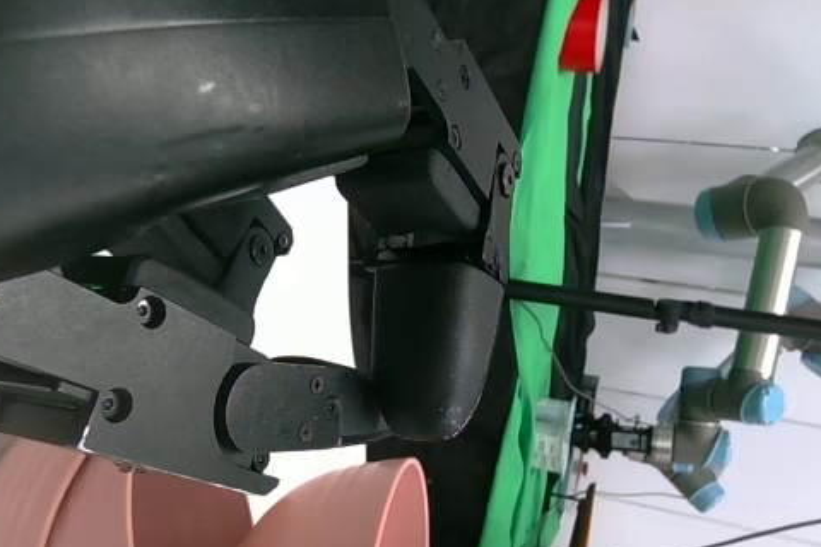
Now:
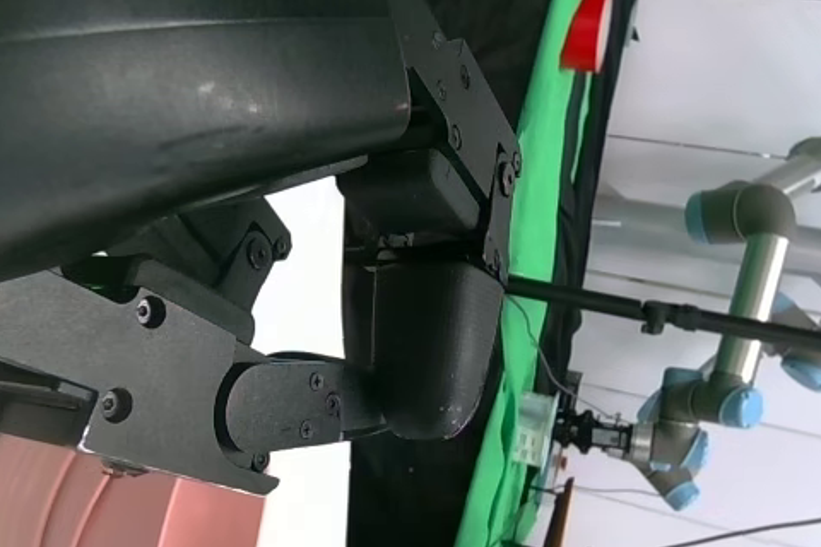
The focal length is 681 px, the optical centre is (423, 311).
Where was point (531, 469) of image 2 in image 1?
[551, 475]
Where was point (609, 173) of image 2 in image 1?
[616, 174]
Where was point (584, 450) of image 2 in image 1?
[604, 454]
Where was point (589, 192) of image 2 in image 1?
[596, 194]
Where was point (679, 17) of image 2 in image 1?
[678, 16]
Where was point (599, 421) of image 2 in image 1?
[618, 424]
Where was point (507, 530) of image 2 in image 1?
[530, 539]
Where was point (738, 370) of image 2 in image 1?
[756, 366]
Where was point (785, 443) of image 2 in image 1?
[810, 439]
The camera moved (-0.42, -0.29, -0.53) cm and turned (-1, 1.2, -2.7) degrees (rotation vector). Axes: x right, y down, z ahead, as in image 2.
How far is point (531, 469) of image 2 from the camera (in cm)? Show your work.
In image 1: (551, 475)
Lens distortion: small
Without the rotation = (551, 475) rotated by (1, -1.2, 2.7) degrees = (528, 467)
Parallax in x = 528 - 531 = -3 px, too small to triangulate
Estimated depth ~ 127.5 cm
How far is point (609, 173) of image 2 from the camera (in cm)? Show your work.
In image 1: (616, 174)
Lens distortion: small
Without the rotation = (616, 174) rotated by (1, -1.2, 2.7) degrees = (608, 171)
Parallax in y = 171 - 173 = -2 px, too small to triangulate
Estimated depth ~ 186.1 cm
